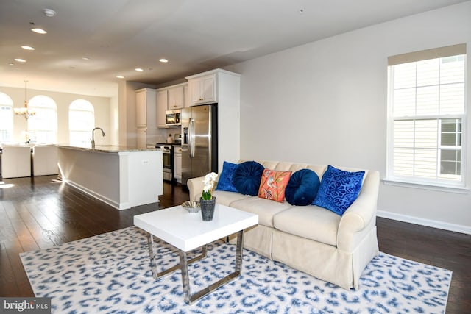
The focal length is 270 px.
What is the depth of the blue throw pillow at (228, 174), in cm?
334.8
